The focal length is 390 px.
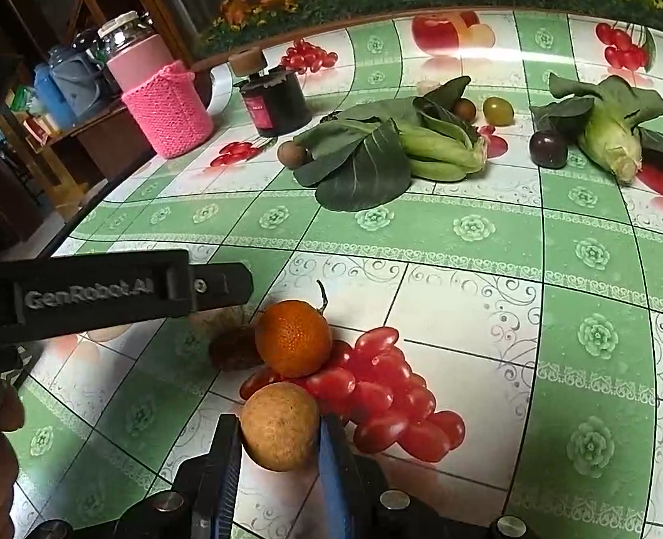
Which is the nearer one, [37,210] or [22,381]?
[22,381]

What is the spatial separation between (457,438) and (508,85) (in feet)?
1.144

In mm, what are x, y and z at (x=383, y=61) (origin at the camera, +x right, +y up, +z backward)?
(67, 243, -402)

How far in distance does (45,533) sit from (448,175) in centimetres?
24.9

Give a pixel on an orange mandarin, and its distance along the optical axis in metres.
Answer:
[292, 337], 0.143 metres

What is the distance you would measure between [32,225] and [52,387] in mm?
3806

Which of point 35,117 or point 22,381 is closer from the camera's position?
point 22,381

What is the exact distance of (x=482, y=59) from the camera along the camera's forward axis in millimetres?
348

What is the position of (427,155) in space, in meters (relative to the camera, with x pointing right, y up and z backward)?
(0.060, 0.070, -0.226)

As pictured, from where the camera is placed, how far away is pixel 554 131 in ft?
0.709

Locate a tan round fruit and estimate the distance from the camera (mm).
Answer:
(280, 427), 103 mm

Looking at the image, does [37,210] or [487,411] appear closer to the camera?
[487,411]

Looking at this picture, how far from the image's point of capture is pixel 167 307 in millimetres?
97

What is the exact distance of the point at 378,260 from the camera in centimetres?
19.9

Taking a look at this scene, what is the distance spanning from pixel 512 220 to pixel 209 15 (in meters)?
1.370

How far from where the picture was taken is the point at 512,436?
118 millimetres

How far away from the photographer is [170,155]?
1.360 ft

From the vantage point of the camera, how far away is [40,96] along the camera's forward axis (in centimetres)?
126.1

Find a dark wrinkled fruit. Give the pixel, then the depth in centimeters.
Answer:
(233, 351), 16.4 centimeters

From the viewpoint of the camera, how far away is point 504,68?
33.7 cm
